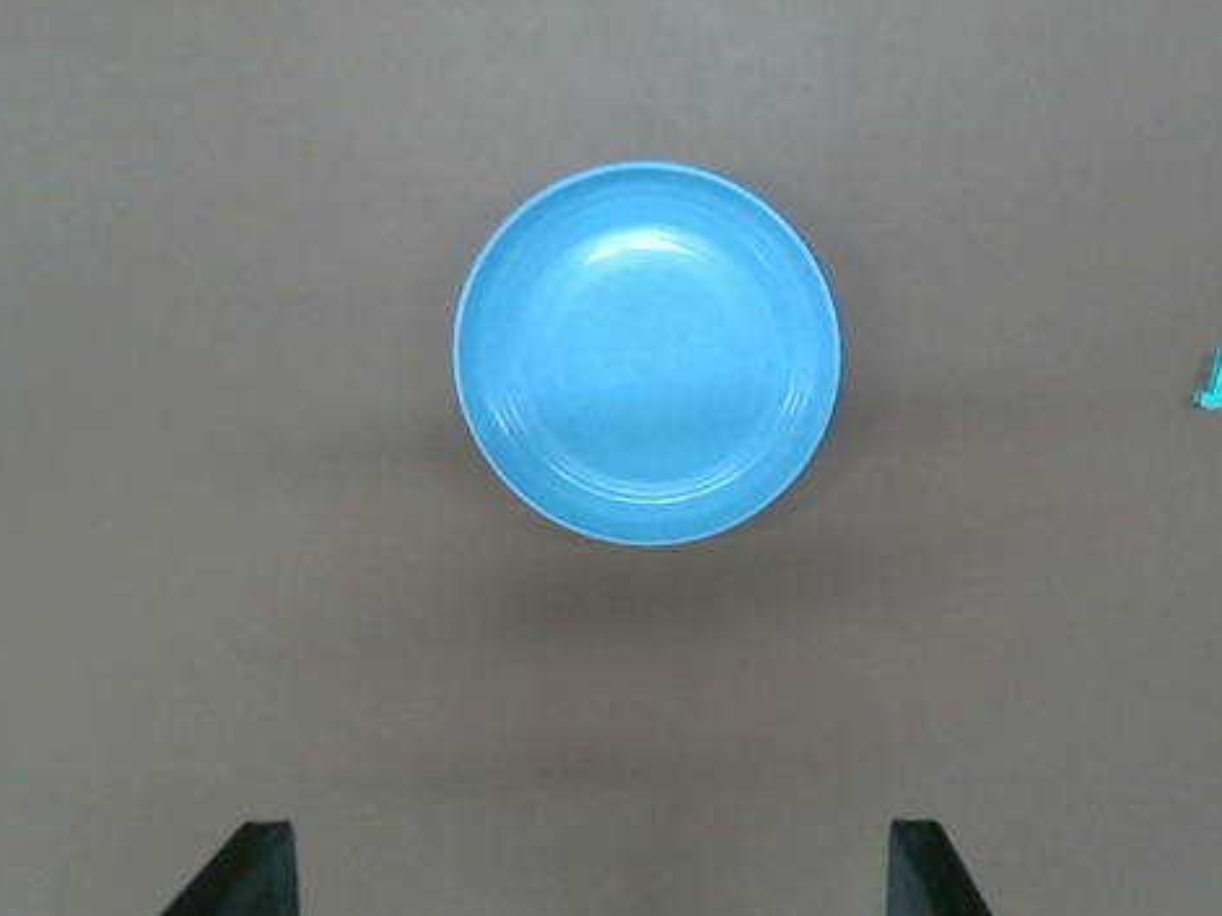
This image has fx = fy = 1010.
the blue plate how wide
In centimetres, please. Around 19.6cm, I'd say.
